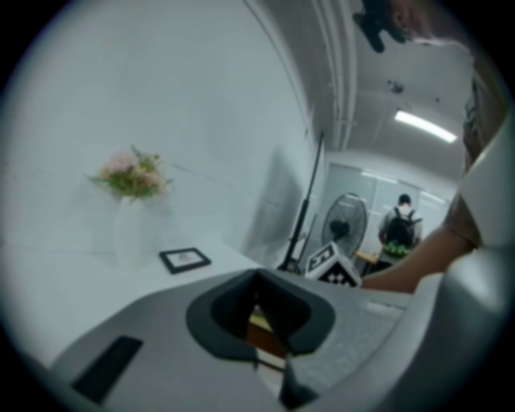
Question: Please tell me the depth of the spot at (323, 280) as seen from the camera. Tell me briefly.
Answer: 0.136 m.

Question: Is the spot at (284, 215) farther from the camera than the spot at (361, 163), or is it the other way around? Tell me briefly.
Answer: The spot at (361, 163), it's more distant.

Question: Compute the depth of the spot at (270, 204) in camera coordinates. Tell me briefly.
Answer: The depth is 1.050 m.

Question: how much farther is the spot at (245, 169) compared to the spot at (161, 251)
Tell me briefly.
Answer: Looks like 0.306 m.

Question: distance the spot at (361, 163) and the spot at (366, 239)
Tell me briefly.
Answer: Approximately 1.627 m.

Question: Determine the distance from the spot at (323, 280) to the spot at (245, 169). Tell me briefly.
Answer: The distance is about 0.626 m.

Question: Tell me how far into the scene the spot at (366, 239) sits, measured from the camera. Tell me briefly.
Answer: That's 1.928 m.

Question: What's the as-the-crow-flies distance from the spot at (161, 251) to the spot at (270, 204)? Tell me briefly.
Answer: About 0.851 m.

